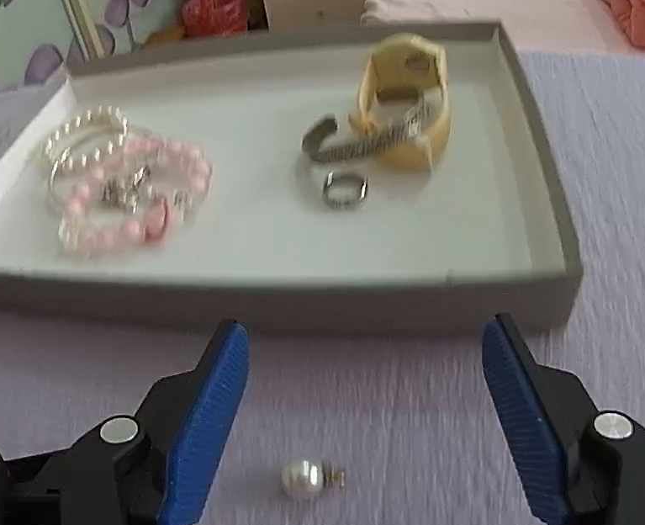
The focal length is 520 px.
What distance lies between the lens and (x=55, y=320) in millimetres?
224

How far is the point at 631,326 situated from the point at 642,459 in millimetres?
130

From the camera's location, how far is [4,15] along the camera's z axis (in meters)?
1.10

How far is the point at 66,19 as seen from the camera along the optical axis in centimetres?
134.5

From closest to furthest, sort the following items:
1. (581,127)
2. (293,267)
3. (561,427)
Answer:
(561,427) → (293,267) → (581,127)

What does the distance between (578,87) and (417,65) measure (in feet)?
0.36

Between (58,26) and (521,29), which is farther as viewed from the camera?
(58,26)

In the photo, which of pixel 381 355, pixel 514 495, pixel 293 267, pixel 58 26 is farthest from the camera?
pixel 58 26

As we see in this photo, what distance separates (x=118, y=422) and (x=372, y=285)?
0.10 meters

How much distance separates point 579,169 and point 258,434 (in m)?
0.20

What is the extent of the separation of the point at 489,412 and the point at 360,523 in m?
0.06

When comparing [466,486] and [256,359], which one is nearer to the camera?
[466,486]

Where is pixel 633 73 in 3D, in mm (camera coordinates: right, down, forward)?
(210, -123, 287)

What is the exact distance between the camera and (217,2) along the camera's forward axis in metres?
1.85

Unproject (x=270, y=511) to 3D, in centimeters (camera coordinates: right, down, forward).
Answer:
(-1.8, 8.2, 15.6)

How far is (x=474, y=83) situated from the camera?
295 mm

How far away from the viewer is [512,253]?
20.6 cm

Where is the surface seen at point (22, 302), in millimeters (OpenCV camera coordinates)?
(-143, 23, 218)

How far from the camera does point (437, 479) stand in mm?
154

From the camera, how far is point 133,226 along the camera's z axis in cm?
23.9

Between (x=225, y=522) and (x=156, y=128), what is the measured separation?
0.25 m

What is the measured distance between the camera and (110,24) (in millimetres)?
1550
